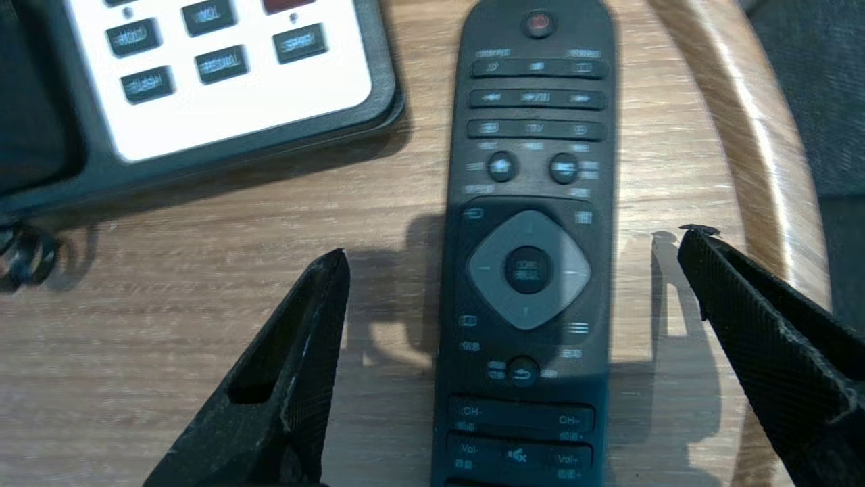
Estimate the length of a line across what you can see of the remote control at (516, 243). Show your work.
True span ≈ 4.6 cm
Opposite edges: (445, 240), (612, 248)
Span in the image = √((612 - 445)² + (248 - 240)²) = 167 px
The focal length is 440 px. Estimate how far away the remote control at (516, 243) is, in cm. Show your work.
Depth = focal length × true span / span in the image = 440 × 4.6 / 167 = 12.1 cm
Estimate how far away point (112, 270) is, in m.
0.15
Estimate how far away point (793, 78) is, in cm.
47.5
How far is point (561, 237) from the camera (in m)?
0.12
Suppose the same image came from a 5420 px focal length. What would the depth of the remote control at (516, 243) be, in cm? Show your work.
Depth = focal length × true span / span in the image = 5420 × 4.6 / 167 = 149.3 cm
